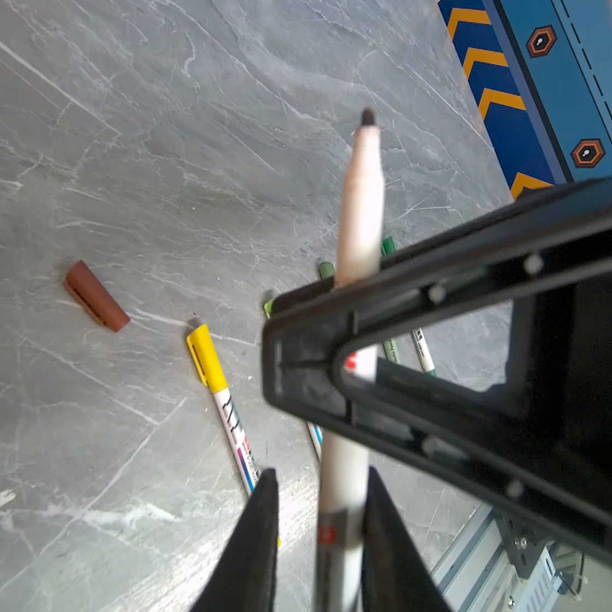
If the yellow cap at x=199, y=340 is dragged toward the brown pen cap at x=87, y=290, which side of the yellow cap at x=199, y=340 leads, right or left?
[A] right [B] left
B
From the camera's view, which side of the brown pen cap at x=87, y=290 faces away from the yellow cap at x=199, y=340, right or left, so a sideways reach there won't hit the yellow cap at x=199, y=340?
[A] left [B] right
A
